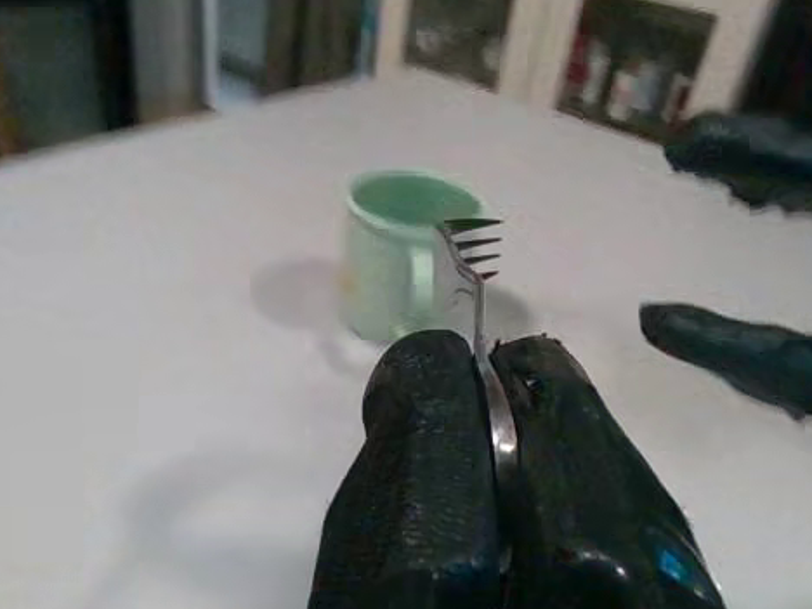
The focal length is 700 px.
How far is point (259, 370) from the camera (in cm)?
38.7
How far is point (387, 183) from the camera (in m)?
0.42
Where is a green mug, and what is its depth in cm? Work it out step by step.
Location: (394, 207)
Edges: (362, 335), (425, 174)
Apparent size = √((425 − 362)² + (335 − 174)²) = 173 px
Physical size ≈ 10.4 cm
Distance from the camera = focal length × physical size ÷ apparent size = 700 × 10.4 ÷ 173 = 42.1 cm
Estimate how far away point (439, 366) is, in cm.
7.7
